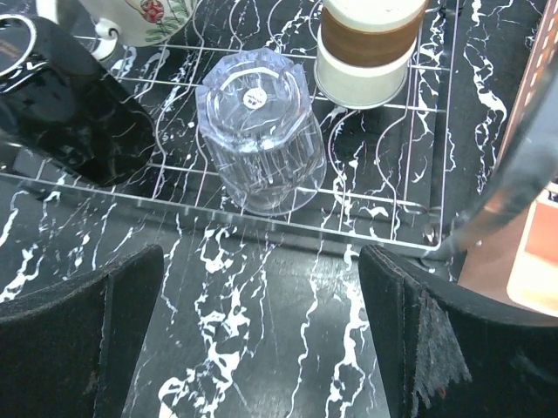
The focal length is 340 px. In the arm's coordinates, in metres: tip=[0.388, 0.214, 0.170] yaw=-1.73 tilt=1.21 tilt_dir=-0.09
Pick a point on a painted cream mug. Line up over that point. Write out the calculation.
Painted cream mug: pixel (128, 22)
Spot straight below the gripper: (296, 288)
Gap right in the image ≈ -0.133 m
Gap up in the image ≈ 0.221 m
Image right, in the arm's axes = (cos(yaw), sin(yaw)) = (cos(-1.73), sin(-1.73)) = (-0.159, -0.987)
Image up, in the arm's axes = (-sin(yaw), cos(yaw)) = (0.987, -0.159)
Move = gap right × image right + gap up × image up = -0.133 × (-0.159, -0.987) + 0.221 × (0.987, -0.159) = (0.239, 0.096) m
New position = tip + move = (0.388, 0.214) + (0.239, 0.096) = (0.627, 0.310) m
Length of the move = √(0.239² + 0.096²) = 0.258 m
Lined up before moving (within 0.02 m)? 0.258 ≥ 0.02, so no
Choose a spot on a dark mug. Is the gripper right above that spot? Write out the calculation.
Dark mug: pixel (64, 108)
Spot straight below the gripper: (296, 288)
Gap right in the image ≈ -0.128 m
Gap up in the image ≈ 0.098 m
Image right, in the arm's axes = (cos(yaw), sin(yaw)) = (cos(-1.73), sin(-1.73)) = (-0.159, -0.987)
Image up, in the arm's axes = (-sin(yaw), cos(yaw)) = (0.987, -0.159)
Move = gap right × image right + gap up × image up = -0.128 × (-0.159, -0.987) + 0.098 × (0.987, -0.159) = (0.117, 0.111) m
New position = tip + move = (0.388, 0.214) + (0.117, 0.111) = (0.505, 0.325) m
Length of the move = √(0.117² + 0.111²) = 0.161 m
Lined up (within 0.02 m)? 0.161 ≥ 0.02, so no
